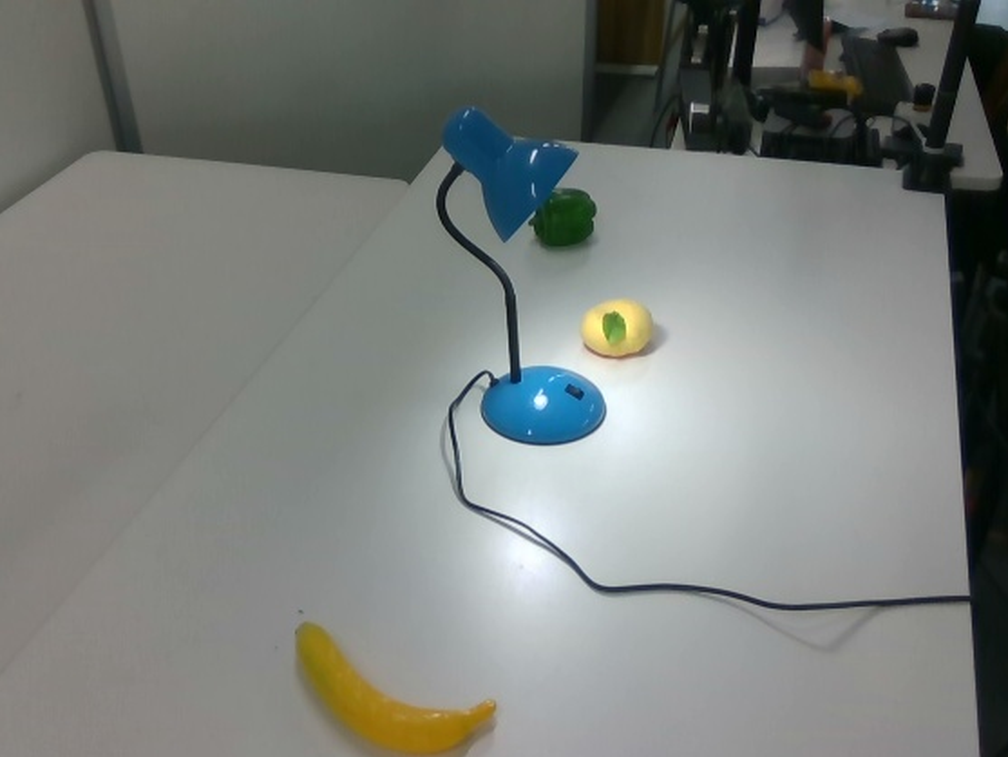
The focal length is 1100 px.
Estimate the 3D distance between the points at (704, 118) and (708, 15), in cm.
10.3
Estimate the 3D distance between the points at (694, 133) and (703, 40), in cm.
10.1
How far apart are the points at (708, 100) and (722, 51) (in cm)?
4.3
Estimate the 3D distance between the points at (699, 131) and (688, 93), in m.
0.05
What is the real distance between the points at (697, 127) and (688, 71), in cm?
8.2
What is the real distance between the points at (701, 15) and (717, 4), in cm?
1.6
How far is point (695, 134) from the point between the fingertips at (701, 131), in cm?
1.2
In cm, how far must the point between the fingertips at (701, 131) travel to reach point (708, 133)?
1.6
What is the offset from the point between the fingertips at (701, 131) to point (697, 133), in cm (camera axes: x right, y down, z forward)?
-0.7, 0.6, -1.6
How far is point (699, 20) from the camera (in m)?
0.96
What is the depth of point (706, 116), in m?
1.03
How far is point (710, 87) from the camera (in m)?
0.99
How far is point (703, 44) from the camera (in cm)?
96.3
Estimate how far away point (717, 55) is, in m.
0.99
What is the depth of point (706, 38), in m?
0.97
